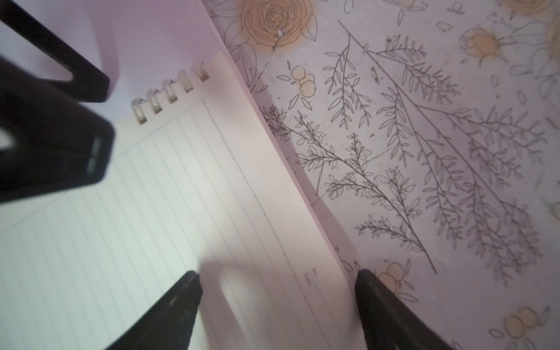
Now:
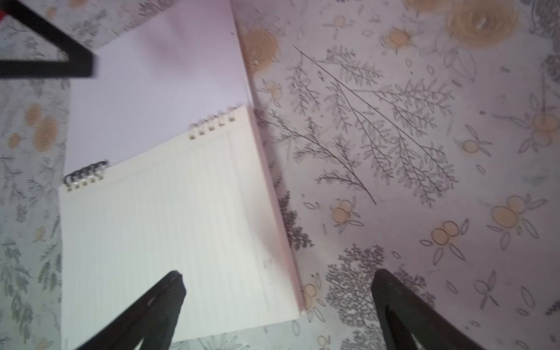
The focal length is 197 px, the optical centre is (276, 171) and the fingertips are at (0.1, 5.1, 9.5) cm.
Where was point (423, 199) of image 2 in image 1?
[497, 273]
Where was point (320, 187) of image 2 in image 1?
[362, 240]
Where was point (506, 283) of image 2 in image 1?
out of view
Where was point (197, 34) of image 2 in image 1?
out of view
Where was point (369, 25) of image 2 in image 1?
[447, 15]
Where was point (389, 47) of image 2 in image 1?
[472, 55]
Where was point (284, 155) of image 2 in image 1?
[313, 185]
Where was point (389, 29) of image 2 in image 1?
[473, 27]
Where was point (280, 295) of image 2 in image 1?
out of view
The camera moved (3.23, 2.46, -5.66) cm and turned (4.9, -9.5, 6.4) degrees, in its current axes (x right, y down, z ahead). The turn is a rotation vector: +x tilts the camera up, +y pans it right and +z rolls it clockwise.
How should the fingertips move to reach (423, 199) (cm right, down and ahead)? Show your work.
In image 1: (497, 273)
Lens distortion: small
With the camera's turn undone = (497, 273) rotated by (-4.9, 9.5, -6.4) degrees = (621, 290)
Disparity in x = 621 - 423 = 198 px
Pixels from centre = 621 - 276 = 345 px
Depth = (focal length * move right - pixels from centre * move ahead) / disparity = (197 * 3.23 - 345 * (-5.66)) / 198 = (636.31 - (-1952.7)) / 198 = 2589.01 / 198 = 13.1 cm
Right of the camera ~ 9.8 cm
Down from the camera ~ 1.7 cm
Offset = (right, down, depth) - fingertips = (9.8, 1.7, 13.1) - (0.1, 5.1, 9.5) = (9.7, -3.4, 3.6) cm
If I closed now, would that point be between the fingertips? no
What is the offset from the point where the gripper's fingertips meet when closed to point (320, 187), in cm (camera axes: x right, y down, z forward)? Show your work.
In image 1: (362, 240)
Lens distortion: small
With the camera's turn undone = (362, 240) rotated by (-4.9, 9.5, -6.4) degrees = (418, 254)
Disparity in x = 418 - 320 = 98 px
Pixels from centre = 418 - 276 = 142 px
Depth = (focal length * move right - pixels from centre * move ahead) / disparity = (197 * 3.23 - 142 * (-5.66)) / 98 = (636.31 - (-803.72)) / 98 = 1440.03 / 98 = 14.7 cm
Right of the camera = (x - centre x) * depth / focal length = (320 - 276) * 14.7 / 197 = 3.3 cm
Down from the camera = (y - centre y) * depth / focal length = (187 - 171) * 14.7 / 197 = 1.2 cm
Offset = (right, down, depth) - fingertips = (3.3, 1.2, 14.7) - (0.1, 5.1, 9.5) = (3.2, -3.9, 5.2) cm
If I closed now, would that point be between the fingertips? no
